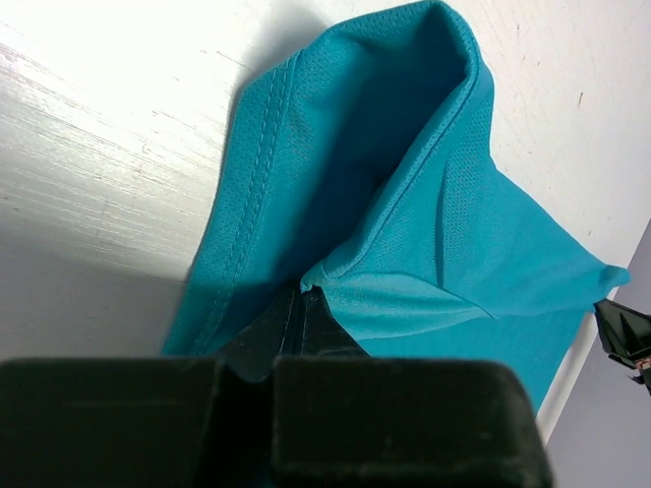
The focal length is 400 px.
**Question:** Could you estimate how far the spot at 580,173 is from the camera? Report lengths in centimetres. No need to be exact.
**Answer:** 34cm

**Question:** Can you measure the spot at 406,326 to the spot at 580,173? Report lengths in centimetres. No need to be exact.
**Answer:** 25cm

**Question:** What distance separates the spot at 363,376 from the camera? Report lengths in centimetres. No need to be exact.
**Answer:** 3cm

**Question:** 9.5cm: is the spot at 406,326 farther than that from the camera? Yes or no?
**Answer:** Yes

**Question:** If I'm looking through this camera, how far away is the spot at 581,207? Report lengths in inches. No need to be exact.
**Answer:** 15in

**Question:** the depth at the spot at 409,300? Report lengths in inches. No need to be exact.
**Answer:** 8in

